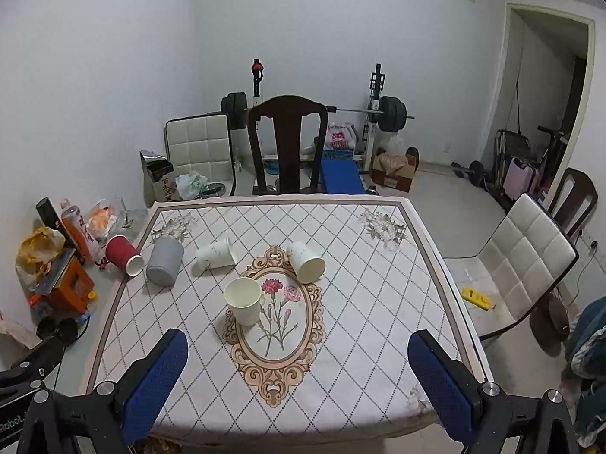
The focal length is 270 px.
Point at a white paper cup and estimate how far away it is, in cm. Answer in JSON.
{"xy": [242, 292], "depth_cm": 50.0}
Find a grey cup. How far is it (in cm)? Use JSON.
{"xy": [163, 267], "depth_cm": 56.0}
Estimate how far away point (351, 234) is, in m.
0.74
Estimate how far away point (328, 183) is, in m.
1.85
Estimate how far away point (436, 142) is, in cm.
239.8
